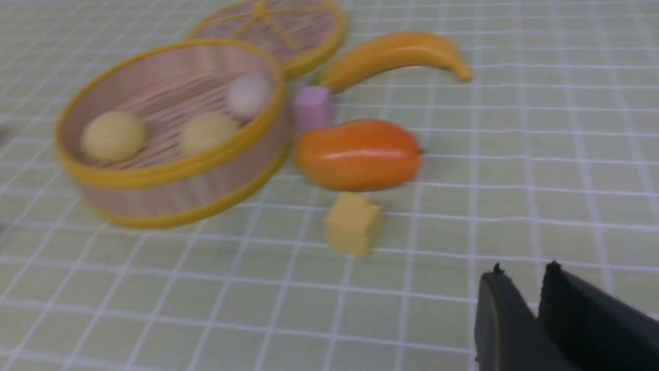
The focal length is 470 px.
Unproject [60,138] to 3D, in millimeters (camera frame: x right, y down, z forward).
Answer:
(-264, -53, 444)

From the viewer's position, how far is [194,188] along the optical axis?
406 millimetres

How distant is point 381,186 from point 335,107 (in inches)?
5.91

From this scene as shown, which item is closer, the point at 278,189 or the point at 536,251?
the point at 536,251

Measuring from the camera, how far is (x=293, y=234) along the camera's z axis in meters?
0.40

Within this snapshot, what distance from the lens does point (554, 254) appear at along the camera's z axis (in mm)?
358

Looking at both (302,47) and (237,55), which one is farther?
(302,47)

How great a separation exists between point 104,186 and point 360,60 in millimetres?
300

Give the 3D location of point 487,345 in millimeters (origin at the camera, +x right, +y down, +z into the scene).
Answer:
(29, 30, 92)

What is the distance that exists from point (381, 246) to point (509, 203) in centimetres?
11.7

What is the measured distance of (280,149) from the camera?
1.512 ft

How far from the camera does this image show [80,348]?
352 mm

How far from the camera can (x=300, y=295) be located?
0.36 m

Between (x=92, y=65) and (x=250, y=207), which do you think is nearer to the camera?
(x=250, y=207)

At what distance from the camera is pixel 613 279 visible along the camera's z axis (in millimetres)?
339

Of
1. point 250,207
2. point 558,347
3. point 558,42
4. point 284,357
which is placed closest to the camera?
point 558,347

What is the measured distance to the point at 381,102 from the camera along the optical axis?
20.52 inches

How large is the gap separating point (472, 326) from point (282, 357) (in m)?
0.13

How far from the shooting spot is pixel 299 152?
42.5 cm

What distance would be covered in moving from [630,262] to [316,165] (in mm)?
255

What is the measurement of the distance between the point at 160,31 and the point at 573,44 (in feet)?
1.88

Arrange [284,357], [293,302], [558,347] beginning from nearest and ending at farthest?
[558,347], [284,357], [293,302]

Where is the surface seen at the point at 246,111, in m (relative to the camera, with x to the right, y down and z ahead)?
(-0.091, -0.082, 0.462)
